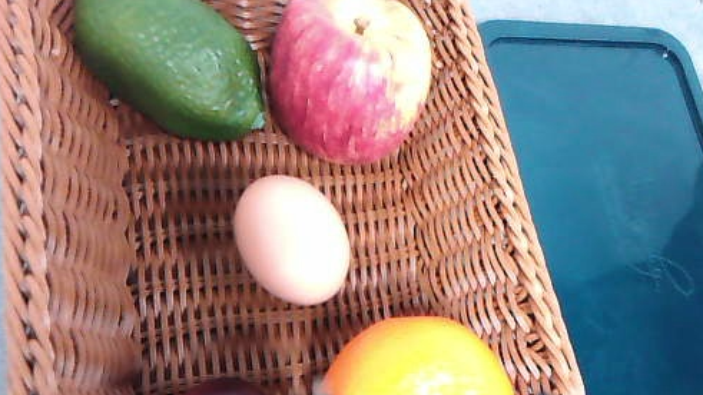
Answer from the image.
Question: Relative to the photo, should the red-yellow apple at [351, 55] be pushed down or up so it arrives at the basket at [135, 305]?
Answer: down

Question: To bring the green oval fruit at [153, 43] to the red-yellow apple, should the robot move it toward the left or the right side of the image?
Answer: right

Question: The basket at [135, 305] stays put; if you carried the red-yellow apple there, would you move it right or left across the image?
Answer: left

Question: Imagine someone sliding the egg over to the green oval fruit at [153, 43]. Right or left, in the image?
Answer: left

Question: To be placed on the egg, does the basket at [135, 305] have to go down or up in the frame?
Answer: up

